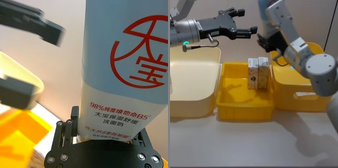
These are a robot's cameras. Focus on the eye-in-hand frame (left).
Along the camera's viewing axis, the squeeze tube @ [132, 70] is 7.2 cm out.
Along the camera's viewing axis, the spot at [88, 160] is 10.5 cm out.
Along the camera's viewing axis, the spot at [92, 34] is 6.8 cm out.
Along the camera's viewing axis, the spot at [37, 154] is 23.3 cm out.
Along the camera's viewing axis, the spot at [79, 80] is 38.6 cm out.
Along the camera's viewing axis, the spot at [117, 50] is 6.8 cm out.
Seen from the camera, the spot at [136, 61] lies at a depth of 6.9 cm.
